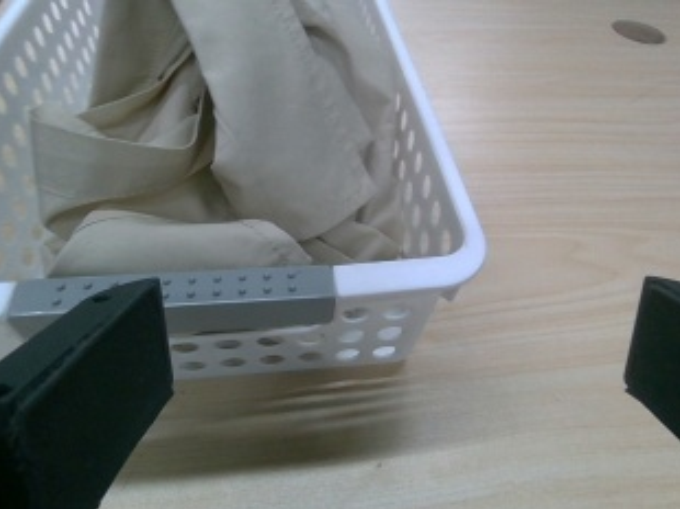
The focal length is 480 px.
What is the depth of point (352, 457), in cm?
17.1
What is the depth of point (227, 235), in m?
0.132
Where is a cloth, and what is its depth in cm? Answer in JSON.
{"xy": [222, 154], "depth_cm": 13.7}
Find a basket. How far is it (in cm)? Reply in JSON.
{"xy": [259, 321], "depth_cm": 12.8}
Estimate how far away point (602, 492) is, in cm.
17.1
